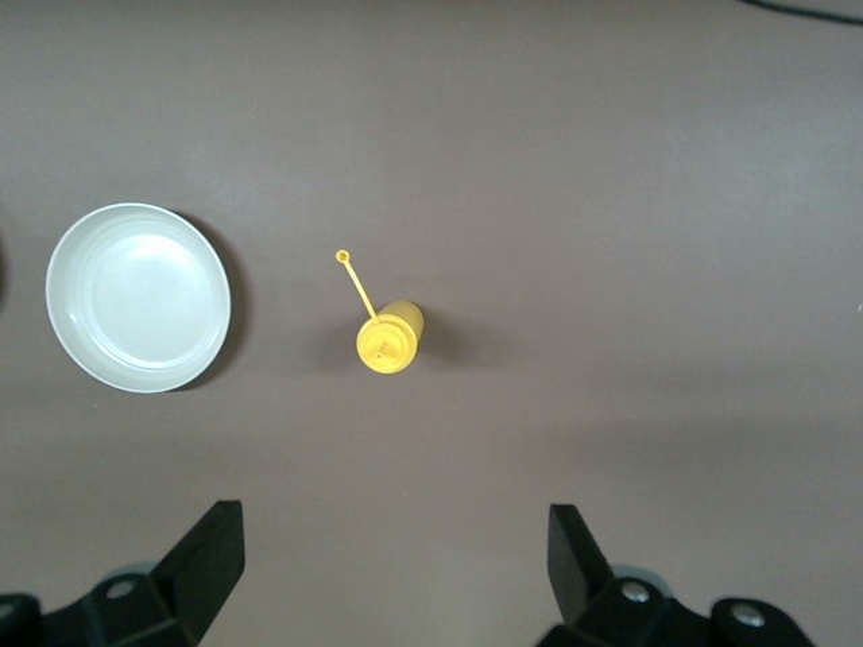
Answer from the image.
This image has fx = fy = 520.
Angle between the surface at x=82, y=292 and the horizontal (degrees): 20 degrees
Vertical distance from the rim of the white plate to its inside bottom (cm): 1.9 centimetres
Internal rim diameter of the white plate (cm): 18.5 centimetres
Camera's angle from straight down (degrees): 8 degrees
